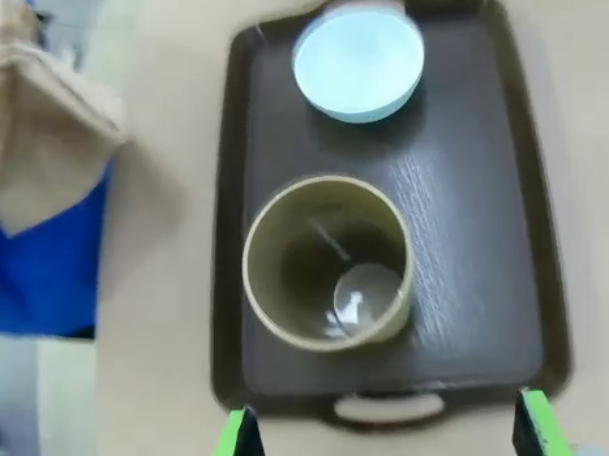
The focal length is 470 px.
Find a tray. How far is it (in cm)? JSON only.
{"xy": [453, 158], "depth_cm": 41.0}
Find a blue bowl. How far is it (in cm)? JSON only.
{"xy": [357, 57], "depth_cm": 39.4}
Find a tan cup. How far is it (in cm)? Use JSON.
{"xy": [329, 226], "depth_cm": 30.0}
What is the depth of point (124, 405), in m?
0.399
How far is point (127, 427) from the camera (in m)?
0.392
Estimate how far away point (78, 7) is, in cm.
203.1
